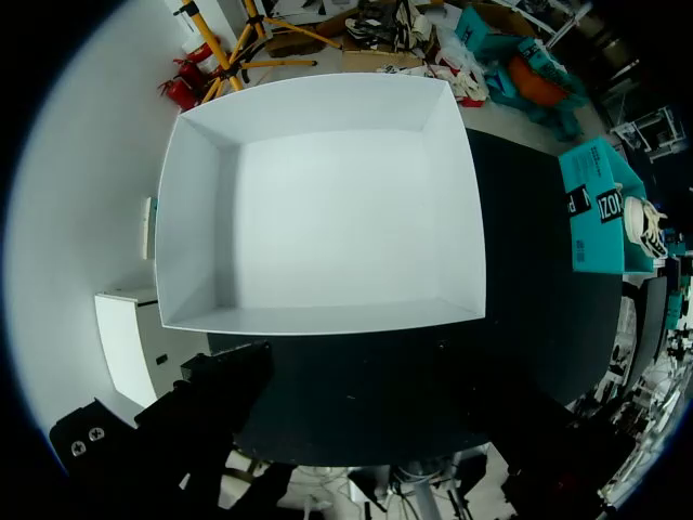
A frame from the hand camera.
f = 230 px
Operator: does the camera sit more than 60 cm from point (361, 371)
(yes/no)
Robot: no
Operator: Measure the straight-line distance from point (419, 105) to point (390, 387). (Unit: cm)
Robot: approx. 44.9 cm
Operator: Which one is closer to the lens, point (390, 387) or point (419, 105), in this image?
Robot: point (419, 105)
